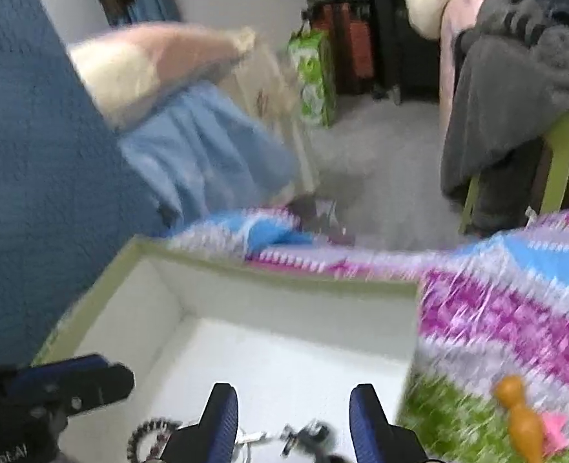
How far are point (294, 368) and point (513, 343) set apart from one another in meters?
0.189

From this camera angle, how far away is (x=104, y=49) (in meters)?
0.458

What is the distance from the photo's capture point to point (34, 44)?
300mm

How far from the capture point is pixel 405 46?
1363 mm

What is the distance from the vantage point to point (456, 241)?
95.7 cm

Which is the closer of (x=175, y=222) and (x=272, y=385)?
(x=272, y=385)

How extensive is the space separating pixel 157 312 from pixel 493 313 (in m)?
0.310

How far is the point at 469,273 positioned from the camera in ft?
1.053

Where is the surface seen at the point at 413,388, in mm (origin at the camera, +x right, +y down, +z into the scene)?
(101, 120, 280)

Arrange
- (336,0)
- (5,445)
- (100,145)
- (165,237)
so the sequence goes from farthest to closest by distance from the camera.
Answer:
(336,0)
(165,237)
(100,145)
(5,445)

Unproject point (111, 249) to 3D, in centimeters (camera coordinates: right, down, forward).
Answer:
(-19.1, 1.6, 41.1)

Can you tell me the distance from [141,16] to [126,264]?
239.2cm

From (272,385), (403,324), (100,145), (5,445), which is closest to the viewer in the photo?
(5,445)

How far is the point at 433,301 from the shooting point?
0.323 metres

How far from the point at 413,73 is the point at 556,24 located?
93.2cm

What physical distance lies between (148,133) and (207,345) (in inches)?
11.31

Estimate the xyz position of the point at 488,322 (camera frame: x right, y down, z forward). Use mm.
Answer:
(176, 73, 303)

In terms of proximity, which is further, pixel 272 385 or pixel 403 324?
pixel 272 385

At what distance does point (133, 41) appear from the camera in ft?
1.557

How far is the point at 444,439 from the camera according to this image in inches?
9.26

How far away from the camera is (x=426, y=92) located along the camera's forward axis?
1534 mm

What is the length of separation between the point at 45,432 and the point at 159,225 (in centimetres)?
39.1

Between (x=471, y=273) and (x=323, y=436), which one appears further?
(x=471, y=273)
